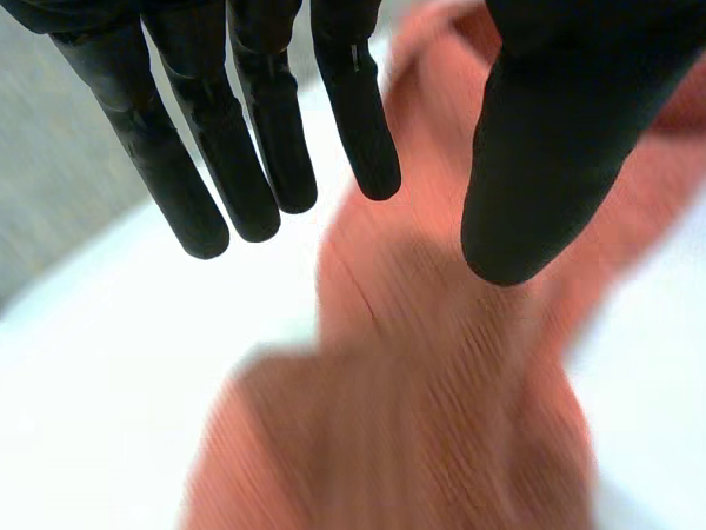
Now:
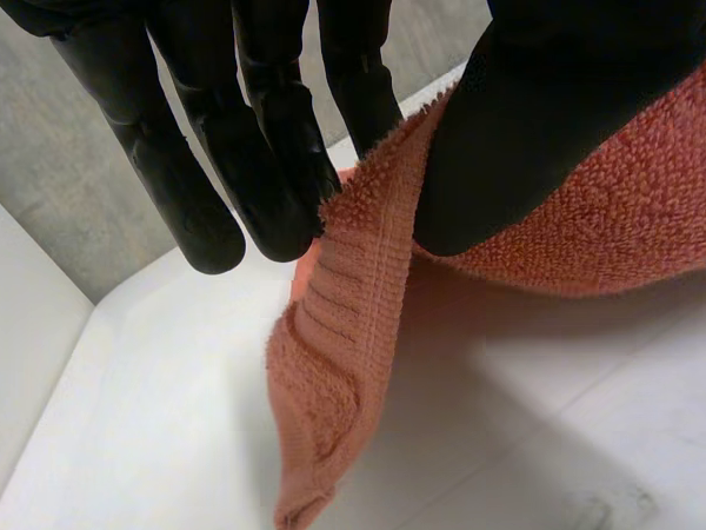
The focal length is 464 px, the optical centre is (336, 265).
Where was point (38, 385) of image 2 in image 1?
out of view
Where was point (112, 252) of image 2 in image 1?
[7, 269]
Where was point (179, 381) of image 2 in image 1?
[51, 398]
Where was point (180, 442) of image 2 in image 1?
[46, 446]
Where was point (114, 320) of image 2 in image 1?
[11, 337]
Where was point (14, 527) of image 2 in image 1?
out of view
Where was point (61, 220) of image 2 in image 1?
out of view
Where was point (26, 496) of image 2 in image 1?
out of view
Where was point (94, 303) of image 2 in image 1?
out of view
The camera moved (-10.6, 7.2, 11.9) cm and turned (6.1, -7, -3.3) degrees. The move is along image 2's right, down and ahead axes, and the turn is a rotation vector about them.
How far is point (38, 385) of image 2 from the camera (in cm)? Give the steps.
Match in image 1: out of view, so can't triangulate
Estimated depth ~ 39.7 cm
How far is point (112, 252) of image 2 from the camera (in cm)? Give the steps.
Match in image 1: (7, 269)
Lens distortion: small
Without the rotation = (7, 269) rotated by (-6.1, 7, 3.3) degrees = (84, 300)
Parallax in y = 300 - 252 = 48 px
Pixels from centre = 300 - 265 = 35 px
Depth = (focal length * move down - pixels from centre * move ahead) / parallax = (464 * 7.2 - 35 * 11.9) / 48 = (3340.8 - 416.5) / 48 = 2924.3 / 48 = 60.9 cm
